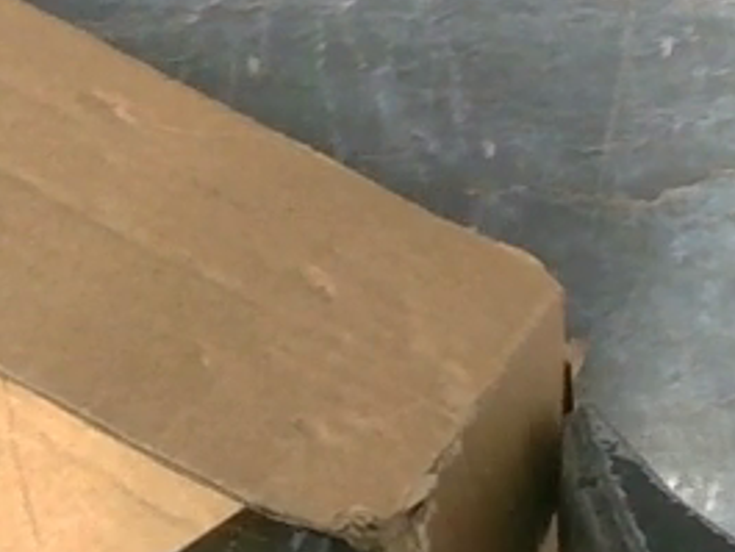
1. From the camera, how far is the spot at (167, 284)?
I'd say 0.139m.
2. distance camera the spot at (642, 148)
I'd say 0.331m.
3. Which of the spot at (59, 262) and the spot at (686, 470) is at the front, depth-wise?
Should be the spot at (59, 262).
4. Camera distance of the spot at (92, 459)?
Estimated at 0.134m.
5. I'd like to know the distance between the spot at (167, 284) and the spot at (331, 306).
Somewhere around 0.019m.
6. how far between the spot at (578, 436) and the spot at (59, 262)
Straight line: 0.062m.
7. If I'm looking through this camera, how far away is the spot at (578, 436)?
Approximately 0.127m.
8. What depth does the camera see the spot at (331, 306) at?
It's roughly 0.138m from the lens.
